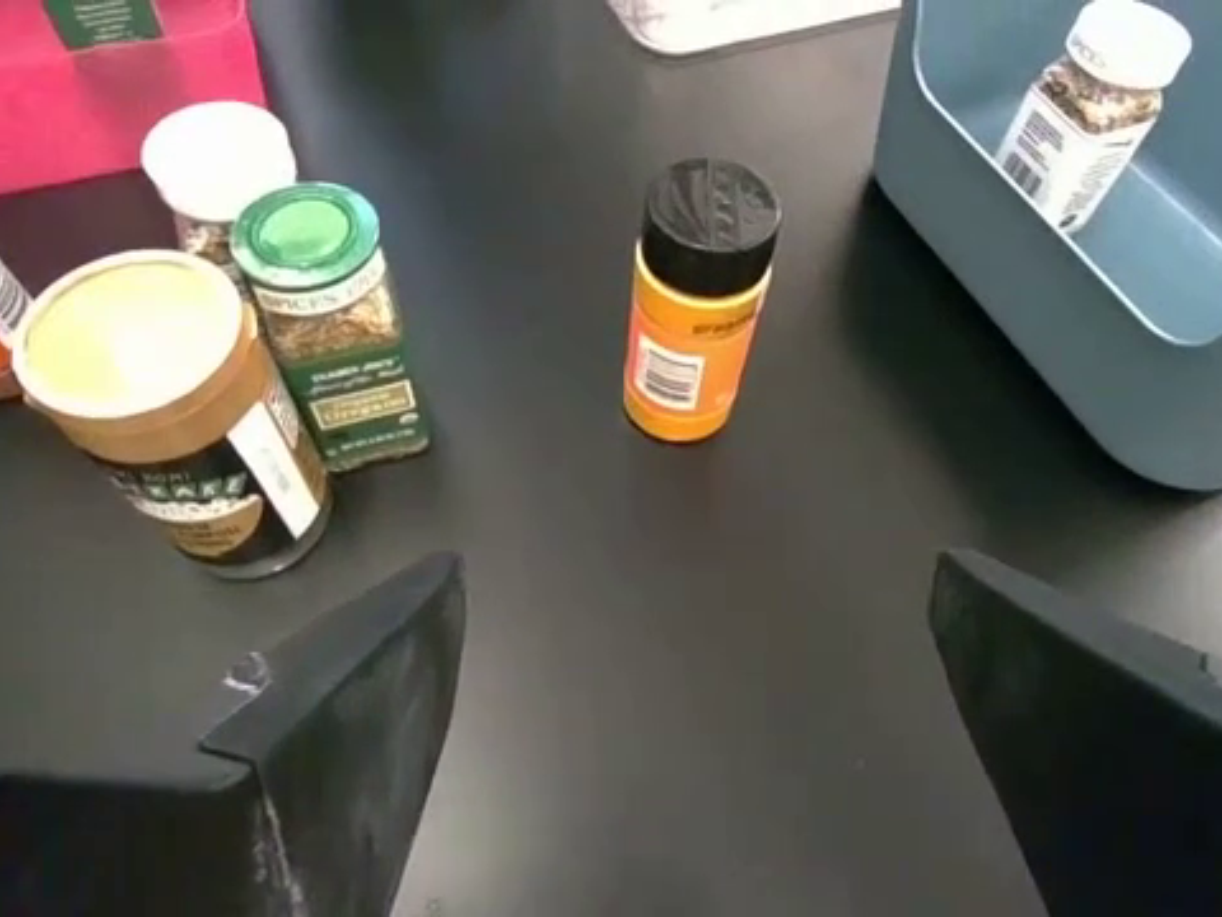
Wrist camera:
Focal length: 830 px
[request] Estimate the dark lid at (711,225)'s real width, not how big it looks in the image.
[reply] 4.2 centimetres.
[request] What is the depth value of the dark lid at (711,225)?
[reply] 26.1 centimetres.
